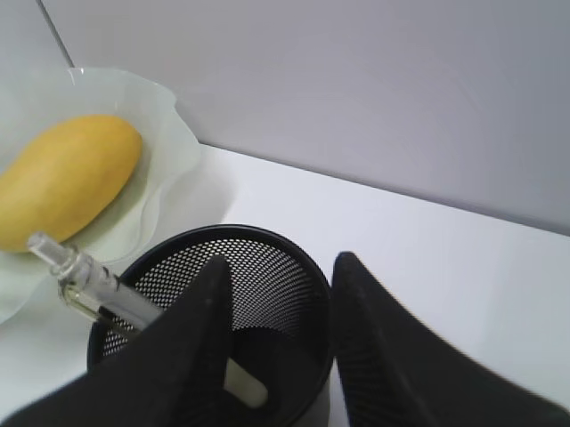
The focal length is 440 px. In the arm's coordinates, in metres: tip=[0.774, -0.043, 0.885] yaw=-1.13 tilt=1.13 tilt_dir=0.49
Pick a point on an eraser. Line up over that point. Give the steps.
Eraser: pixel (242, 385)
Spot straight below the gripper: (305, 400)
Error right in the picture ≈ -0.024 m
Error up in the picture ≈ -0.002 m
Picture right, in the arm's axes = (cos(yaw), sin(yaw)) = (cos(-1.13), sin(-1.13)) = (0.427, -0.904)
Picture up, in the arm's axes = (-sin(yaw), cos(yaw)) = (0.904, 0.427)
Move = error right × picture right + error up × picture up = -0.024 × (0.427, -0.904) + (-0.002) × (0.904, 0.427) = (-0.012, 0.021) m
Target = tip + move = (0.774, -0.043) + (-0.012, 0.021) = (0.762, -0.022) m
Distance to move = √((-0.012)² + 0.021²) = 0.024 m
Already lined up (within 0.02 m)? 0.024 ≥ 0.02, so no
